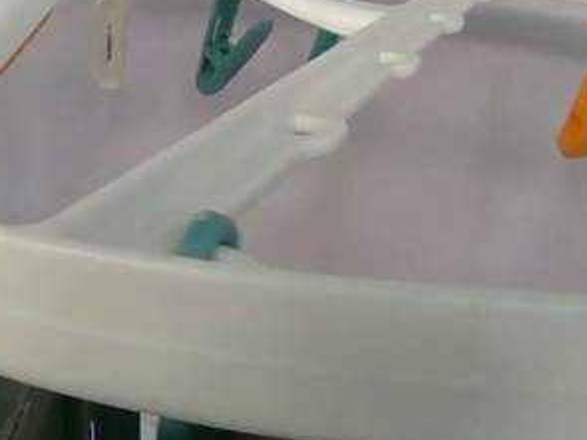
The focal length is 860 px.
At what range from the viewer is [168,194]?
0.120 meters

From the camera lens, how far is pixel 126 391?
86 mm

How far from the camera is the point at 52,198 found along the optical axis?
65.9 cm

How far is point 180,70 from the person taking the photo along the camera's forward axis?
0.570m

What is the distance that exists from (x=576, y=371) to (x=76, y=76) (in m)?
0.561

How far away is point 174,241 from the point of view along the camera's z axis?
0.114m

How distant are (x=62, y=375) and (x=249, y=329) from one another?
21mm

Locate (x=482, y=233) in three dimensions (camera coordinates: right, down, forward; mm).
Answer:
(111, 8, 542)

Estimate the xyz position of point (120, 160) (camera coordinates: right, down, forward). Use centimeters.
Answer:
(-12.8, -4.4, 61.9)

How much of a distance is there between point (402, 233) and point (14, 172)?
1.018 ft

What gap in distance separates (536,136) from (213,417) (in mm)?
448

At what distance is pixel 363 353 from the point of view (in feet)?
0.273

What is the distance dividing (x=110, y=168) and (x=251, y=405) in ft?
1.835

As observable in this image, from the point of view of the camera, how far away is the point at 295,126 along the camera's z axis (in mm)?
149

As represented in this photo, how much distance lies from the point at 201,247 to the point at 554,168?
0.432m

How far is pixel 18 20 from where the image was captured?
19.0cm

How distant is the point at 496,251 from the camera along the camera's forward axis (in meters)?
0.543

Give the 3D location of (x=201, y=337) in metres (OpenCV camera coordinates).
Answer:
(-0.009, 0.011, 0.084)
